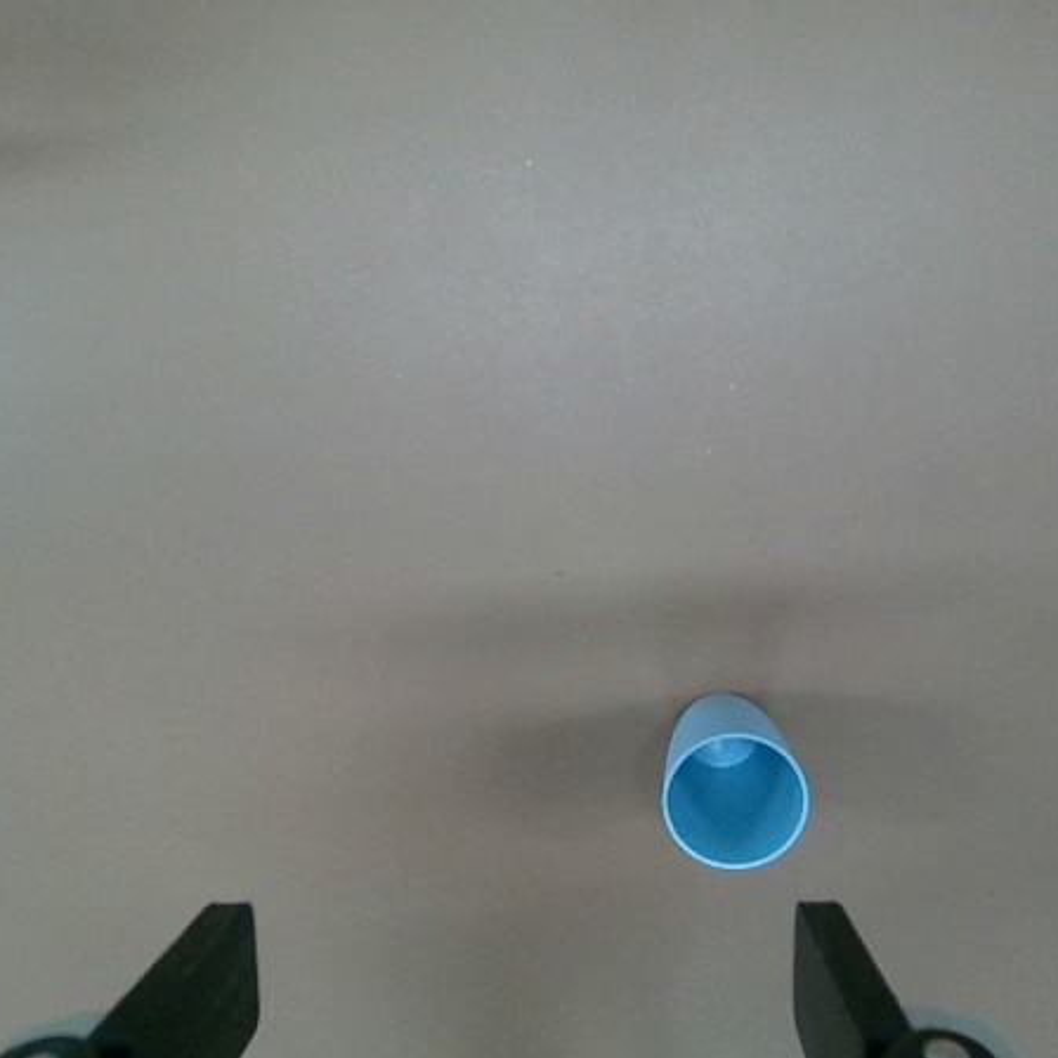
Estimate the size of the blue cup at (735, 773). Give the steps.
True size ≈ 10.5 cm
Edge pixels: (735, 695), (735, 867)
Apparent size = 867 - 695 = 172 px
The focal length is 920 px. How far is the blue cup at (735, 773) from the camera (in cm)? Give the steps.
Depth = focal length × true size / apparent size = 920 × 10.5 / 172 = 56.2 cm
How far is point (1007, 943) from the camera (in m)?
0.61
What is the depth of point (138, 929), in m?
0.65
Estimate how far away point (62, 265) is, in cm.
55.9
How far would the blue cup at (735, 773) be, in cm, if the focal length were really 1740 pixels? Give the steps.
Depth = focal length × true size / apparent size = 1740 × 10.5 / 172 = 106.2 cm
